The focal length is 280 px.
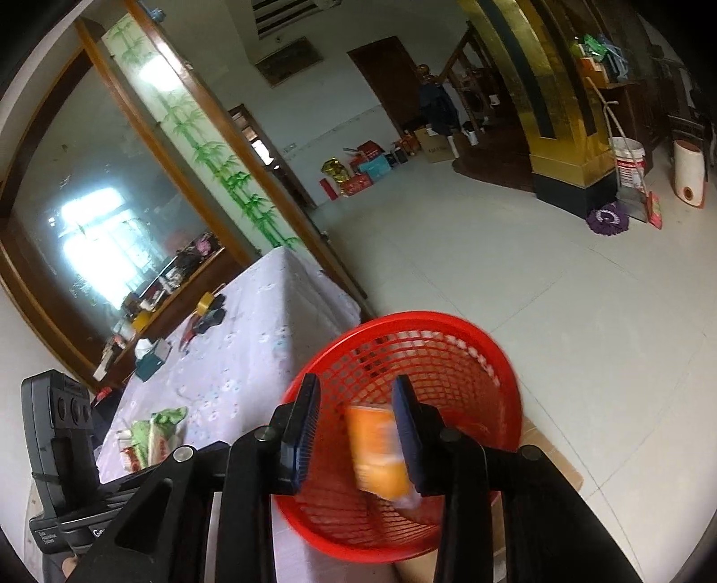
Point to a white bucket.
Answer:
(630,164)

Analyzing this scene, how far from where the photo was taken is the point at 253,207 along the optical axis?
1.04m

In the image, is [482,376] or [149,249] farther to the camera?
[149,249]

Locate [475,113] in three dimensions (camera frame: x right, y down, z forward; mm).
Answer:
(1321, -2132, 2200)

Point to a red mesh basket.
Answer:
(403, 316)

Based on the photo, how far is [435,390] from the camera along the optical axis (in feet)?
0.86

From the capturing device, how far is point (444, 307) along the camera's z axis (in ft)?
4.49

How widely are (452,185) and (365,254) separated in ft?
3.72

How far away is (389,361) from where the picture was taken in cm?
27.4

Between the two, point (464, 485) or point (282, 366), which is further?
point (282, 366)

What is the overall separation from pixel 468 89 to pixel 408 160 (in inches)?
68.17

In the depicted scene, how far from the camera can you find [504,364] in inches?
6.61

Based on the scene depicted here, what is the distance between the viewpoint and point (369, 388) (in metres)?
0.28

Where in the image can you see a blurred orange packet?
(377, 449)

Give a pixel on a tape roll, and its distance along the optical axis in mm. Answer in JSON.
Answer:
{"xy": [206, 303], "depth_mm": 706}

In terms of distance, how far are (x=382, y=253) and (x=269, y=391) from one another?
1.88m

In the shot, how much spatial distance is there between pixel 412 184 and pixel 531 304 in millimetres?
2306

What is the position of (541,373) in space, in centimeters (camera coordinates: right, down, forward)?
(70.6, 23.8, 84.3)

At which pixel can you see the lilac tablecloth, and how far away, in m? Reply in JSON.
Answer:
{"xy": [233, 368], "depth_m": 0.422}

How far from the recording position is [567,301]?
95.6 centimetres

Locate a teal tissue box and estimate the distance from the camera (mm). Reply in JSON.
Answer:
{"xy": [150, 359], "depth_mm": 673}

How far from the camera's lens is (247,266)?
3.365 feet

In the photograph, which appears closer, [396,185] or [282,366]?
[282,366]
